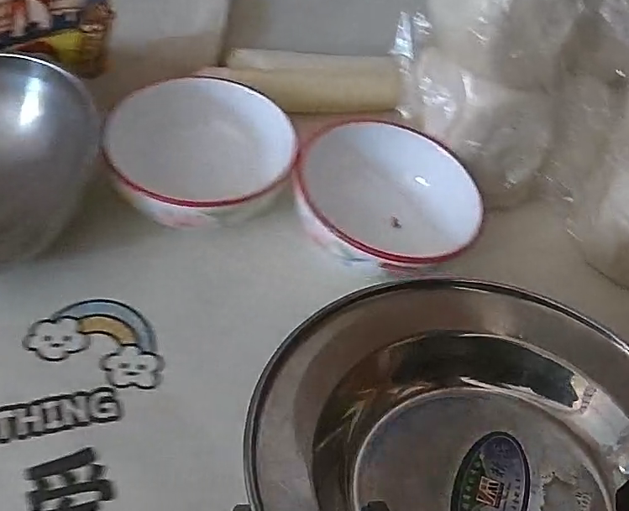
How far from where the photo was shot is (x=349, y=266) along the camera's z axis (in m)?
0.274

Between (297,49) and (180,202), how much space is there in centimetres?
14.8

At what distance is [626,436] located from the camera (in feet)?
0.597

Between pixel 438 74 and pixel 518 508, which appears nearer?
pixel 518 508

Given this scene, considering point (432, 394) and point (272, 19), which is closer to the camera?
point (432, 394)

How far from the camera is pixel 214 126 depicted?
0.997 feet

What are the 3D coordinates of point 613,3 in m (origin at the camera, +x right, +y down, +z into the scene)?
(0.134, -0.121, 0.250)

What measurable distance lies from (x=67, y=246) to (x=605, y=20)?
26.5cm

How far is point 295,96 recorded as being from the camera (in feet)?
1.116

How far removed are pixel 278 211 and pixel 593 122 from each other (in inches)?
6.60

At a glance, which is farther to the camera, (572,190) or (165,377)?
(572,190)

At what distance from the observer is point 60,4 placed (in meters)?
0.272

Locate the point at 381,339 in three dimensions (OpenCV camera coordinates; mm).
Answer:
(20, 25, 185)

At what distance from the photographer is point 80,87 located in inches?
10.28

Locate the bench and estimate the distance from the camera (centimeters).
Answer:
(170,329), 25.6 centimeters

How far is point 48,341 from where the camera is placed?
24.0 centimetres

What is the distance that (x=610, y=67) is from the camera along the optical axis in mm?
271

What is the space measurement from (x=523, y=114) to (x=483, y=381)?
158 mm
